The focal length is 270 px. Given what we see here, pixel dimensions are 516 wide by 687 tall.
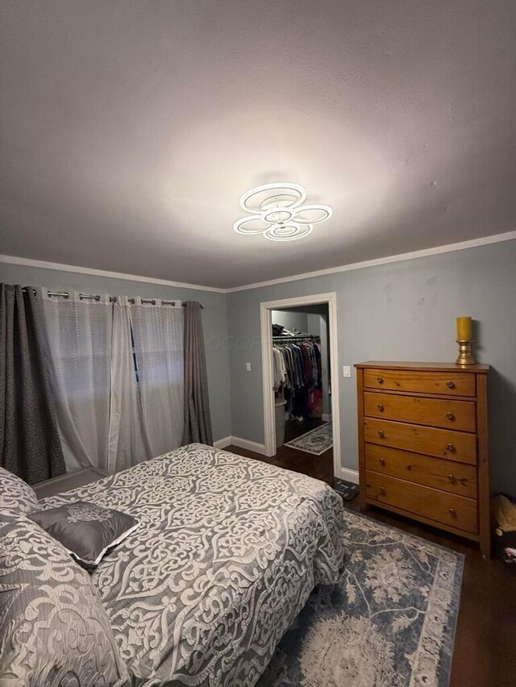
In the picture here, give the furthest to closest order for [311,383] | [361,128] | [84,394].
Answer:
[311,383] → [84,394] → [361,128]

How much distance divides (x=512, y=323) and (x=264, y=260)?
6.75ft

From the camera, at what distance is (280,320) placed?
17.9 feet

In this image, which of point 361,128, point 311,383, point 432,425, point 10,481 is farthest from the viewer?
point 311,383

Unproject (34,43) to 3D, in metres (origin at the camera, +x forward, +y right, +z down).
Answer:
(0.65, -0.54, -0.72)

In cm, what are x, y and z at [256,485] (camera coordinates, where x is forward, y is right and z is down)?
(172, -1, 91)

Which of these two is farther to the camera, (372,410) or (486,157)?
(372,410)

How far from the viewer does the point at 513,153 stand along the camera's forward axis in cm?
111

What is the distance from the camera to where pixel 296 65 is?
732 millimetres

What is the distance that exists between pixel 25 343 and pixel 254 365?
2.43 meters

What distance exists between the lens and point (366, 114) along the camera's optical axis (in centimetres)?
90

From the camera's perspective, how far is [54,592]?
79 centimetres

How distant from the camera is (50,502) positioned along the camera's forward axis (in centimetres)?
159

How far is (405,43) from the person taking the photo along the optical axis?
0.68m

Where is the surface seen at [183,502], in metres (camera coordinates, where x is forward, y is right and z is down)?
(1.58, -0.44, 0.93)

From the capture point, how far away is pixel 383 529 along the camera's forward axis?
2.17 metres

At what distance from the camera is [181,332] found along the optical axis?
336 centimetres

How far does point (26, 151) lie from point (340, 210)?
1463mm

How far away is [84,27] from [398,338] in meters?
2.74

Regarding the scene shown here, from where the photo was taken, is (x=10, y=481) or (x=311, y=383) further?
(x=311, y=383)

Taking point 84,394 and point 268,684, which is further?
point 84,394

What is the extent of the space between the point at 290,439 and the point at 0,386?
3.50 metres

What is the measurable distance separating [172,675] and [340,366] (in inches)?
102
